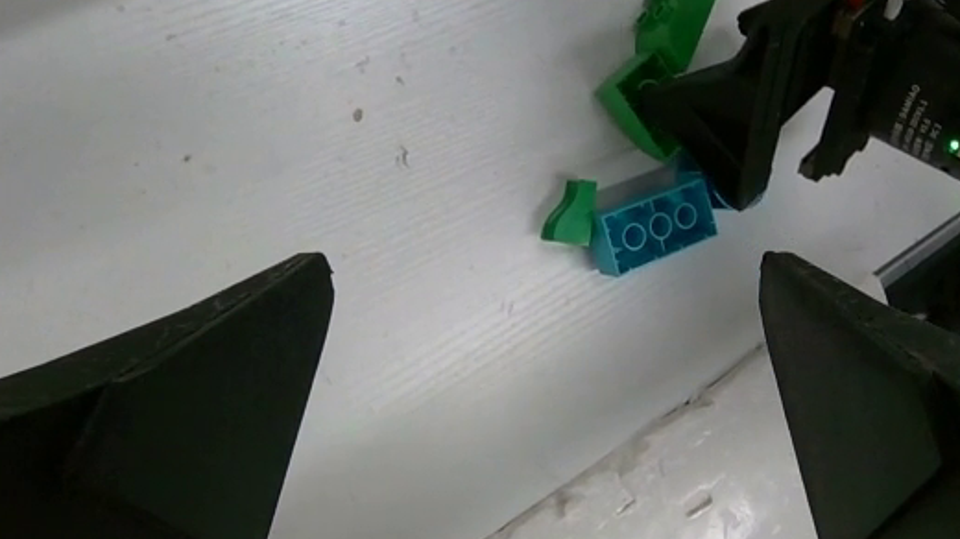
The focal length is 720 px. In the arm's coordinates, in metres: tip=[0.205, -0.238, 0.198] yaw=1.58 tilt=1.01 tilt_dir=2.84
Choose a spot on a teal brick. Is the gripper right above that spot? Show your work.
Teal brick: at (652, 224)
Where the gripper would land: (370, 247)
Error right in the image: about 0.139 m
Error up in the image: about 0.010 m
Image right, in the arm's axes = (cos(yaw), sin(yaw)) = (cos(1.58), sin(1.58)) = (-0.009, 1.000)
Image up, in the arm's axes = (-sin(yaw), cos(yaw)) = (-1.000, -0.009)
Move = error right * image right + error up * image up = 0.139 * (-0.009, 1.000) + 0.010 * (-1.000, -0.009) = (-0.011, 0.139) m
New position = tip + move = (0.205, -0.238) + (-0.011, 0.139) = (0.194, -0.099) m
Length of the move = sqrt((-0.011)^2 + 0.139^2) = 0.139 m
Lined up (within 0.02 m)? 0.139 >= 0.02, so no
